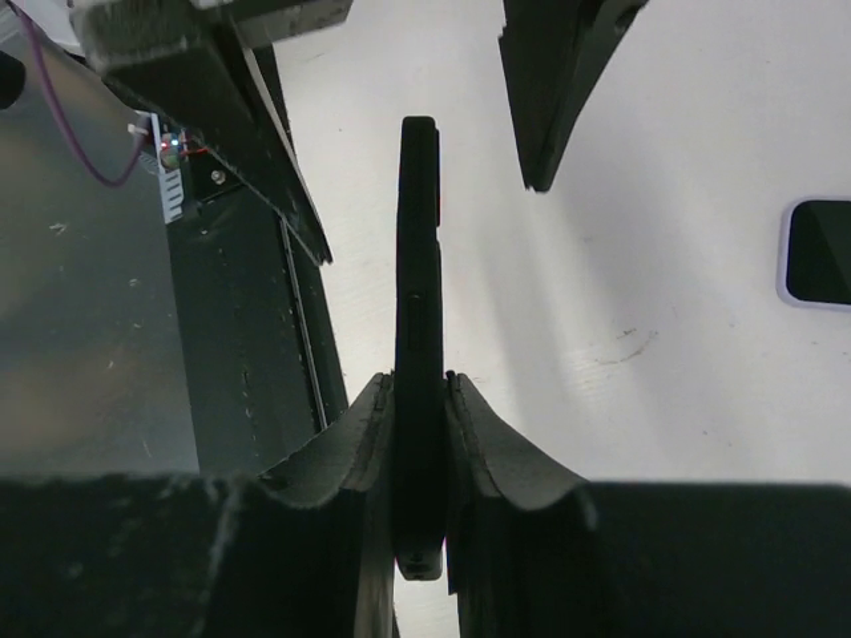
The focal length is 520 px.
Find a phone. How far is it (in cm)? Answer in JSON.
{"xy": [814, 279], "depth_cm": 33.7}
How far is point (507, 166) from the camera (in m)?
0.426
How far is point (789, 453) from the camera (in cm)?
33.7
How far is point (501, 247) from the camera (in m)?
0.417
